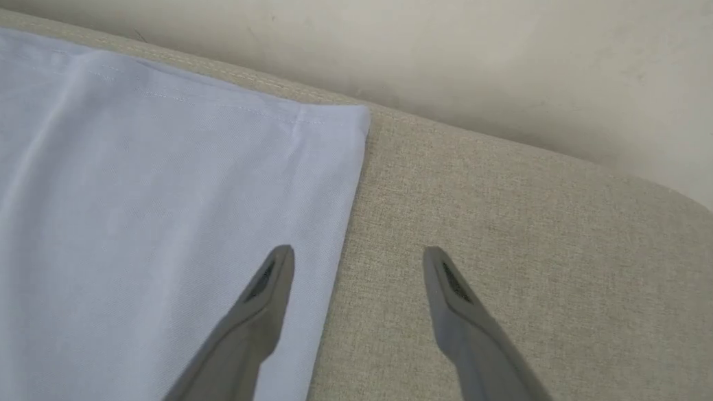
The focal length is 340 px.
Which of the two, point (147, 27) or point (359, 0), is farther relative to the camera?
point (147, 27)

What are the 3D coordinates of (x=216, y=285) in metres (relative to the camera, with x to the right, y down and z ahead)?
(-0.079, 0.048, 0.186)

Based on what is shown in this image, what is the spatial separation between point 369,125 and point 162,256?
15.7 centimetres

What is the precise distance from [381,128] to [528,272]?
0.459ft

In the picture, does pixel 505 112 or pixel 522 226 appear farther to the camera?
pixel 505 112

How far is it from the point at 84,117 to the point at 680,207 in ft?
1.458

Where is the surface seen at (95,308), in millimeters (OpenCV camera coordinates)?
(-141, 58, 176)

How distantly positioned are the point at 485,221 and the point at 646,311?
131 millimetres

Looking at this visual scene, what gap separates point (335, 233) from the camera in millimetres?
207

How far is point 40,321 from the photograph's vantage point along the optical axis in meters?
0.170

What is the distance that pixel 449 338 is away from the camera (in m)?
0.080

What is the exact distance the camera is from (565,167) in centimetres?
25.6

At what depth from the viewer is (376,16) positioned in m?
0.292

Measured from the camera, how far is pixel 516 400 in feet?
0.188

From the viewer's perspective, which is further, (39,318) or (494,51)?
(494,51)

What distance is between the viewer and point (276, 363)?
0.576 ft

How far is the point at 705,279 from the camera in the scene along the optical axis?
0.238 m

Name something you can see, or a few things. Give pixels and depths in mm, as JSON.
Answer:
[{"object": "pale wall", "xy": [469, 34], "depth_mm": 285}, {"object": "table", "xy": [539, 275], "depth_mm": 216}]
